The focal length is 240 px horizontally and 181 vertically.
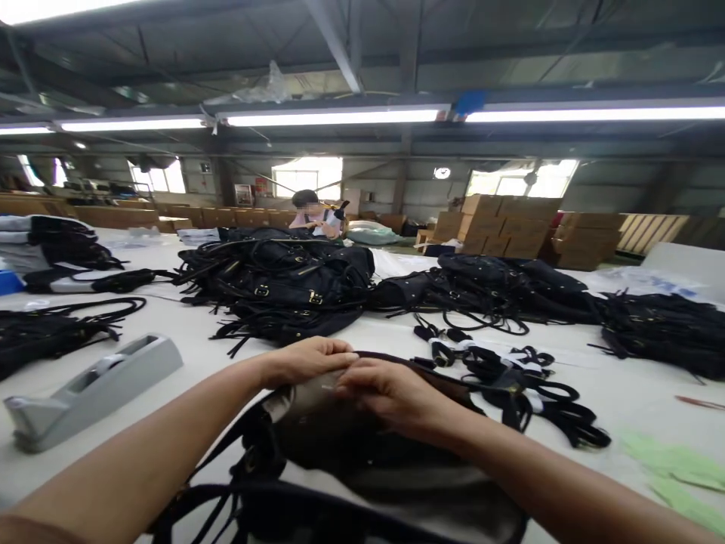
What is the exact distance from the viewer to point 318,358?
270mm

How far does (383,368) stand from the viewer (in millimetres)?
248

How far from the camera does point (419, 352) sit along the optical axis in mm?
602

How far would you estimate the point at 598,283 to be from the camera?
53.77 inches

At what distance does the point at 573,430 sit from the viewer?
42.8cm

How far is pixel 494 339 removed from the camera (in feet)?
2.347

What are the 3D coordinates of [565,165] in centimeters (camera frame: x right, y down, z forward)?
(637.1, -443.1, 798.4)

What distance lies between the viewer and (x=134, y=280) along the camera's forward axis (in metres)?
0.863

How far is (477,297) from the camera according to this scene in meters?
0.919

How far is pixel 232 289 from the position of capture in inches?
26.50

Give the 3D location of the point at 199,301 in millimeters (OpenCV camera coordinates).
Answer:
(-550, 131, 759)

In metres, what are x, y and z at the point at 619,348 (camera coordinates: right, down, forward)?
(0.726, 0.289, 0.729)
